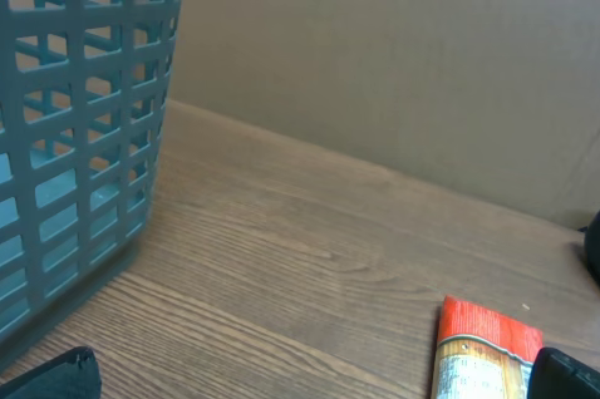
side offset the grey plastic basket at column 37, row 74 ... 11.3 centimetres left
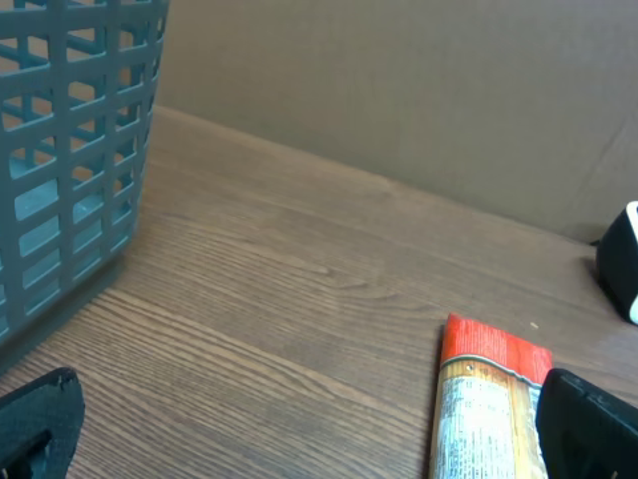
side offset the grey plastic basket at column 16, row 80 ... 11.3 centimetres left
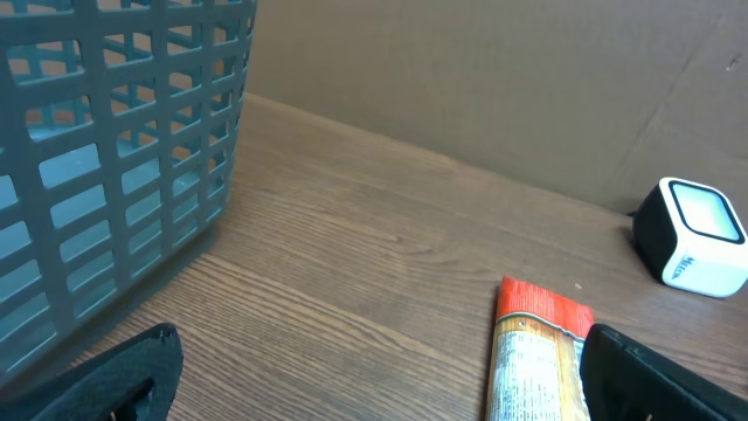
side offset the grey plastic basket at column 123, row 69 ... 11.3 centimetres left
